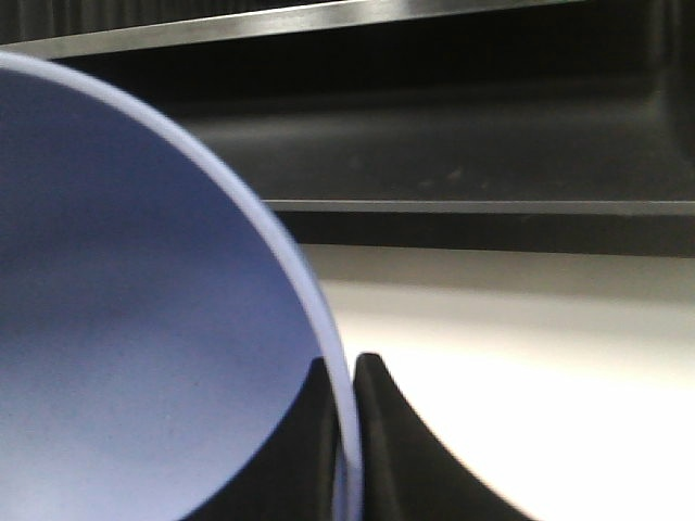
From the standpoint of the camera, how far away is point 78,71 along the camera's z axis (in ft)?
1.377

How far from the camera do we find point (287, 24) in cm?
33.0

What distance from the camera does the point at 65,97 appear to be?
0.382ft

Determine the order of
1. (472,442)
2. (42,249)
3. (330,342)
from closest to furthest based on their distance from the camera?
(330,342) < (42,249) < (472,442)

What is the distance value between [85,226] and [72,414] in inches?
2.12

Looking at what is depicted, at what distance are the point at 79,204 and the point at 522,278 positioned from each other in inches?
11.31

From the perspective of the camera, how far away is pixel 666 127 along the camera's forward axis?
279 mm

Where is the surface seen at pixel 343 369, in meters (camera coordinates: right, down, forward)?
(-0.001, 0.022, 0.096)

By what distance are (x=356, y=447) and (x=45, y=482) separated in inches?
4.32

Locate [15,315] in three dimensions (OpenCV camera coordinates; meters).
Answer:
(-0.091, 0.018, 0.146)

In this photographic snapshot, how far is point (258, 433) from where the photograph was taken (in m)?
0.143

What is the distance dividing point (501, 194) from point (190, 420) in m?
0.226

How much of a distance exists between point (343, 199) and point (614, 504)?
0.255m

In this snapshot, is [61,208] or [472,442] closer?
[61,208]

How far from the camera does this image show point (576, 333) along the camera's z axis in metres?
0.345

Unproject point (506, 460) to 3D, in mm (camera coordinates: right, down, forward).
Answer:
(102, 139, 353)

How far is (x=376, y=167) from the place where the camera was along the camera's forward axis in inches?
13.61

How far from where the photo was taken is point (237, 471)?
142 mm

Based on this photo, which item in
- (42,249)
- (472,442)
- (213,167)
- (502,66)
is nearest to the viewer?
(213,167)

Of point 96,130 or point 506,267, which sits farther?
point 506,267

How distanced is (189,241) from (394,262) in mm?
256

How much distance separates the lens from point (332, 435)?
82 millimetres
